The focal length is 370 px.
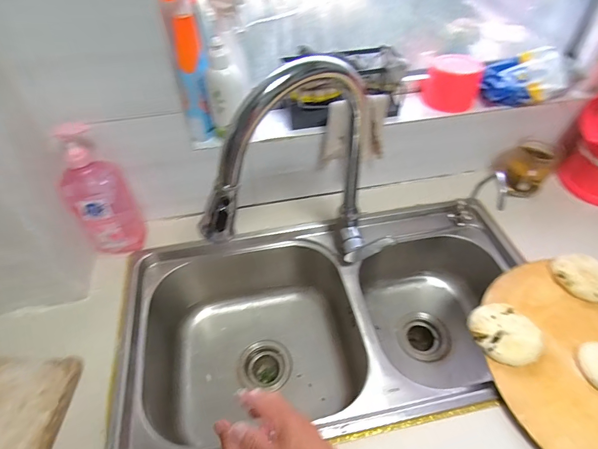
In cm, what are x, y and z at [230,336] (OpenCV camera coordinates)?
(-15.1, 24.9, 81.7)

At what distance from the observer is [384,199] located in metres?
0.821

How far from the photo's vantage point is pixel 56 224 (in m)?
0.595

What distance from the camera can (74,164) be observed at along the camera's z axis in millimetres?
613

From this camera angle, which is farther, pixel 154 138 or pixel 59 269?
pixel 154 138

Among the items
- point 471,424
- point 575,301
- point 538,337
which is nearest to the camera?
point 471,424

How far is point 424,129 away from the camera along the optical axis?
2.810 feet

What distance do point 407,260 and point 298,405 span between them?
38.7cm

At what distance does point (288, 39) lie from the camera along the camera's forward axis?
0.705m

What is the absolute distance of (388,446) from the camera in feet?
1.661

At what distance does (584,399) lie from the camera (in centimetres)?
52.7

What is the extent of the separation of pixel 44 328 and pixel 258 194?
0.454m

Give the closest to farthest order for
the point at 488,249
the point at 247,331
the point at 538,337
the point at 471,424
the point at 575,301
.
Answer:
the point at 471,424, the point at 538,337, the point at 575,301, the point at 488,249, the point at 247,331

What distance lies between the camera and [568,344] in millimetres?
573

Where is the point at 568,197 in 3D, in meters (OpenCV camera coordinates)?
(0.596, -0.059, 0.816)

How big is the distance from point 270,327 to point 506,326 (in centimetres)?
48.3

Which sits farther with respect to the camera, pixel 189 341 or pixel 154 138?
pixel 189 341

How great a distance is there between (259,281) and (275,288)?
0.042 m

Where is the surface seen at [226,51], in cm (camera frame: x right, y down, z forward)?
(-11.7, -28.0, 59.7)

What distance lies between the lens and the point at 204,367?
0.763 metres

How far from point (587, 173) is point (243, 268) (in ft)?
2.527

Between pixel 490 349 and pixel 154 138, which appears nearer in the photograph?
pixel 490 349

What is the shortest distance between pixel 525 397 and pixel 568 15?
802mm
